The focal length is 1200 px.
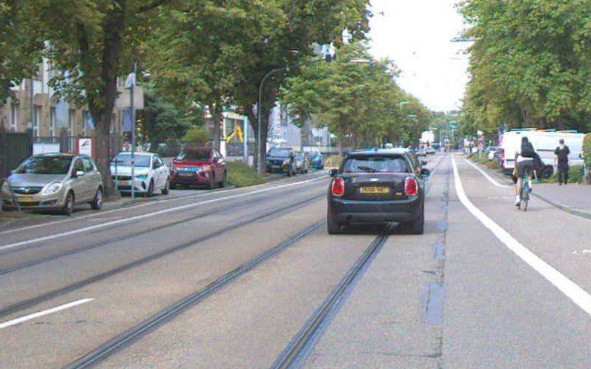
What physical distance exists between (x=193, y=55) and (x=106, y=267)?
1579 inches

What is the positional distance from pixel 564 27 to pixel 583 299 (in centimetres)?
5096

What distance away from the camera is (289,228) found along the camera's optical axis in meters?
22.5

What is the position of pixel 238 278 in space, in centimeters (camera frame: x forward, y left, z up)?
(1399, 65, -104)

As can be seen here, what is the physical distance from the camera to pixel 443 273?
1451 cm

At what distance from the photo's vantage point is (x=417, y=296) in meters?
12.1

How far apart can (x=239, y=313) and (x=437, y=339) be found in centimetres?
226

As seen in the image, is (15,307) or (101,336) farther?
(15,307)

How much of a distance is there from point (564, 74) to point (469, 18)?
59.8ft

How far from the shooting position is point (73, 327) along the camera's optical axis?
10384 millimetres

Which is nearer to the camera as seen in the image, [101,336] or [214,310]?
[101,336]

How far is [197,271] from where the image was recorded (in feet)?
48.9

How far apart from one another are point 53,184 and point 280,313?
20.3 metres

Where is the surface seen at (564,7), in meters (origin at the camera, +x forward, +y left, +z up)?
(59.93, -13.71, 8.60)

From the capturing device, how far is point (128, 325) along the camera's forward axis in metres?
10.4

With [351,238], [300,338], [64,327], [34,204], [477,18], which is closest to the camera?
[300,338]

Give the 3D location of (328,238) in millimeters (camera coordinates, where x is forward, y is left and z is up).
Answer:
(19847, -544, -857)

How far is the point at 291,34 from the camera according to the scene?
6315cm

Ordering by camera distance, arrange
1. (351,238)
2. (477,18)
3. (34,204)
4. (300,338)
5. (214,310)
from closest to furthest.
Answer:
(300,338), (214,310), (351,238), (34,204), (477,18)

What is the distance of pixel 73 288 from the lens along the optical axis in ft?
44.3

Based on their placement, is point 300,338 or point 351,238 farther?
point 351,238

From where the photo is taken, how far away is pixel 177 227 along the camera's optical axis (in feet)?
76.5

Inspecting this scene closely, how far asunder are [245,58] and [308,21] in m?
5.16
